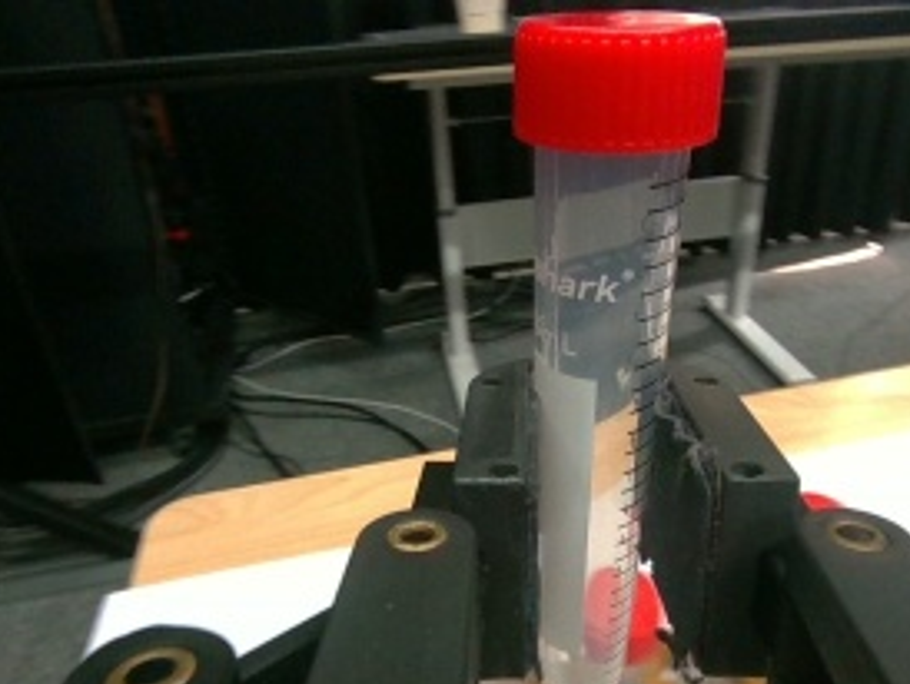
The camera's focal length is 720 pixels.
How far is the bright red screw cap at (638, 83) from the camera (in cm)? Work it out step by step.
Actual size ≈ 1.9 cm
Endpoints: (516, 83), (722, 83)
Size in pixels = 722 - 516 = 206 px
Depth = focal length × actual size / size in pixels = 720 × 1.9 / 206 = 6.6 cm
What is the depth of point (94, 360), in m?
1.224
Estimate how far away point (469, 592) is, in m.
0.062
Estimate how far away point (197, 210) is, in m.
1.815
